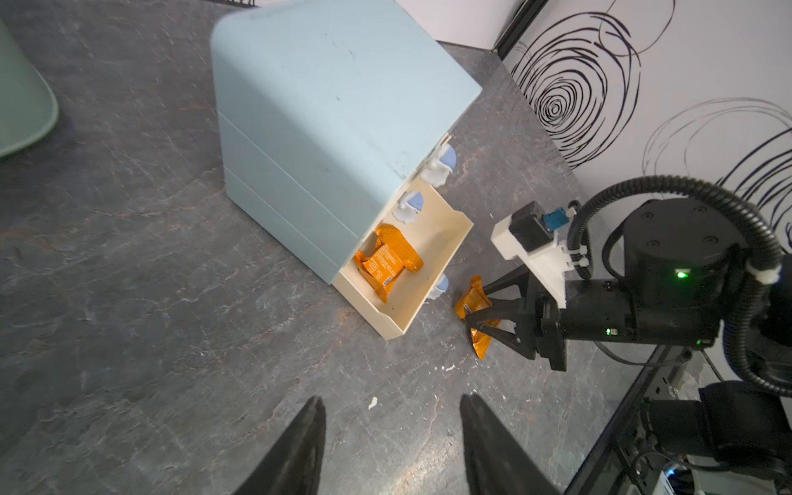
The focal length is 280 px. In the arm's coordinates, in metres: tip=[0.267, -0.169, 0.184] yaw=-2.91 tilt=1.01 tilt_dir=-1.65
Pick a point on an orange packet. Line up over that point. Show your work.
Orange packet: pixel (474, 301)
Where the gripper would land: (301, 404)
Gap right in the image ≈ 0.193 m
Gap up in the image ≈ 0.105 m
Image right, in the arm's axes = (cos(yaw), sin(yaw)) = (cos(-2.91), sin(-2.91)) = (-0.973, -0.230)
Image up, in the arm's axes = (-sin(yaw), cos(yaw)) = (0.230, -0.973)
Move = gap right × image right + gap up × image up = 0.193 × (-0.973, -0.230) + 0.105 × (0.230, -0.973) = (-0.164, -0.147) m
Goal = tip + move = (0.267, -0.169) + (-0.164, -0.147) = (0.103, -0.316) m
Length of the move = √((-0.164)² + (-0.147)²) = 0.220 m
Lined up to begin with (within 0.02 m)? 0.220 ≥ 0.02, so no
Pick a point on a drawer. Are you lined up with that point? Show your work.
Drawer: pixel (435, 234)
Where the gripper would land: (301, 404)
Gap right in the image ≈ 0.150 m
Gap up in the image ≈ 0.192 m
Image right, in the arm's axes = (cos(yaw), sin(yaw)) = (cos(-2.91), sin(-2.91)) = (-0.973, -0.230)
Image up, in the arm's axes = (-sin(yaw), cos(yaw)) = (0.230, -0.973)
Move = gap right × image right + gap up × image up = 0.150 × (-0.973, -0.230) + 0.192 × (0.230, -0.973) = (-0.102, -0.221) m
Goal = tip + move = (0.267, -0.169) + (-0.102, -0.221) = (0.165, -0.390) m
Length of the move = √((-0.102)² + (-0.221)²) = 0.243 m
Lined up (within 0.02 m)? 0.243 ≥ 0.02, so no
